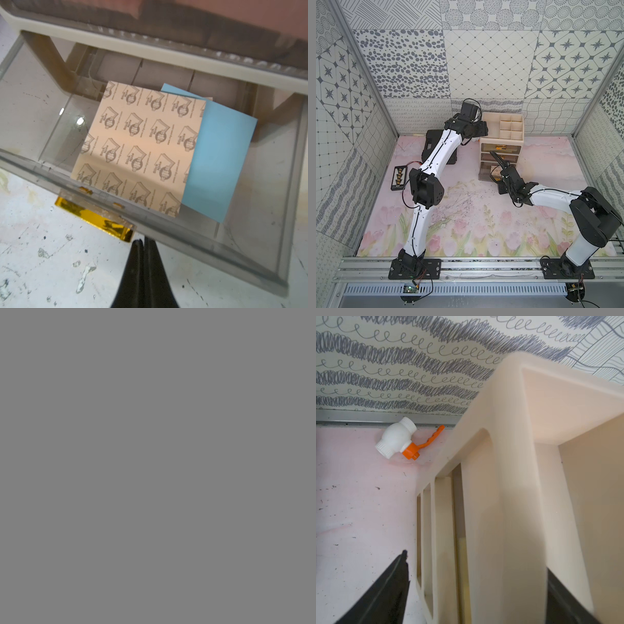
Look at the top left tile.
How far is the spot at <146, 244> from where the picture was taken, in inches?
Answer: about 3.6 inches
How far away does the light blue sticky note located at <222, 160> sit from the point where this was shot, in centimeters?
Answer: about 12.6 centimeters
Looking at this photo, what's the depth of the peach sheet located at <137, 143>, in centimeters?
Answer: about 12.1 centimeters
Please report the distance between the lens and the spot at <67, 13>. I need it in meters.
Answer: about 0.091 meters
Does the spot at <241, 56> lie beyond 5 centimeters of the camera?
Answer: yes
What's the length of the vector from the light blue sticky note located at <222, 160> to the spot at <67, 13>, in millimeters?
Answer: about 128 millimeters
